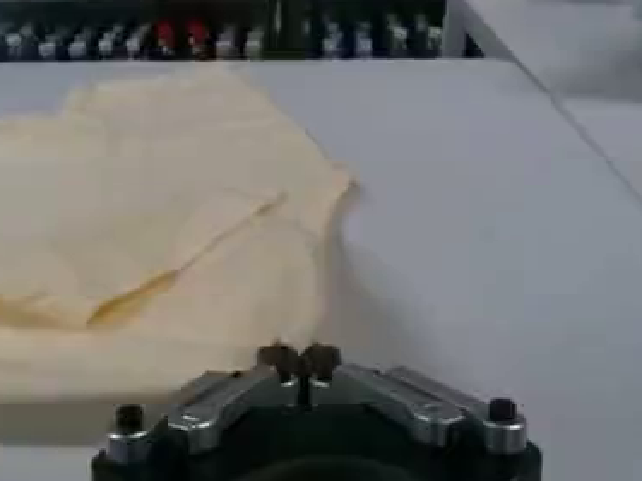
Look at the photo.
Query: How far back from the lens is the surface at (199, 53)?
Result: ~133.2 centimeters
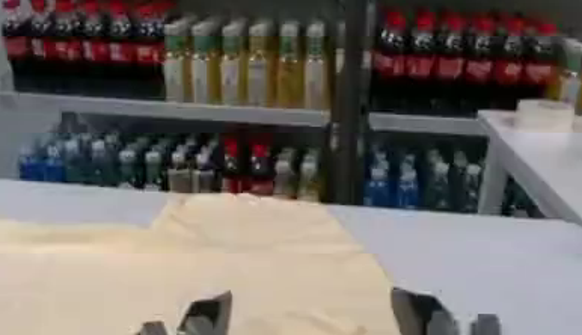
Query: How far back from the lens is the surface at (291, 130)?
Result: ~148.7 centimeters
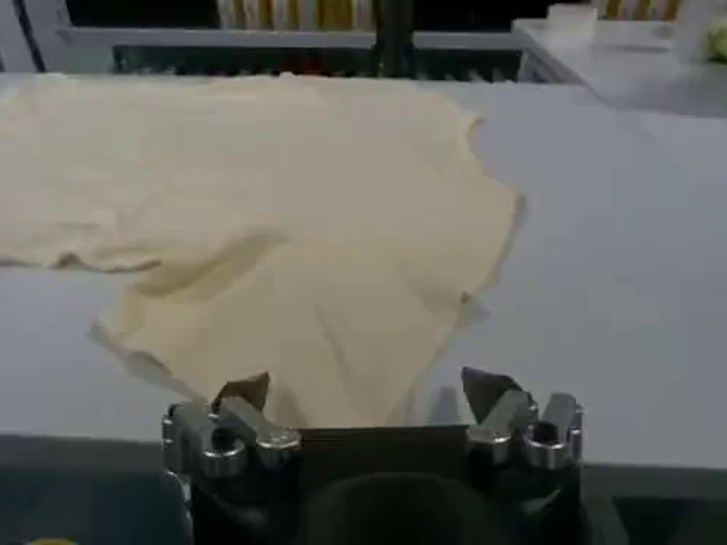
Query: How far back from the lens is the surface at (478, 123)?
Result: ~54.9 centimeters
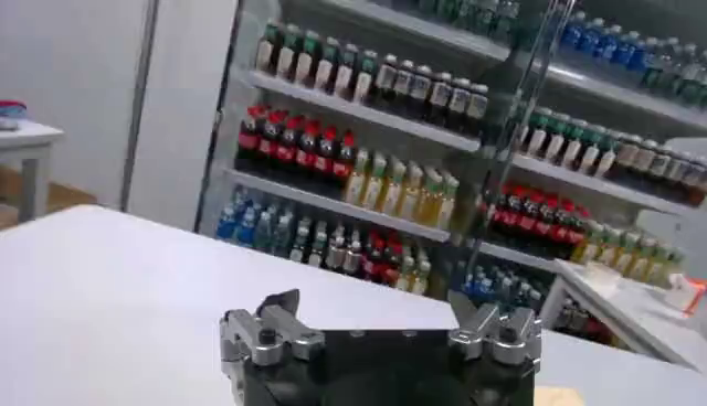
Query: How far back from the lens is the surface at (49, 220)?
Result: ~51.9 centimeters
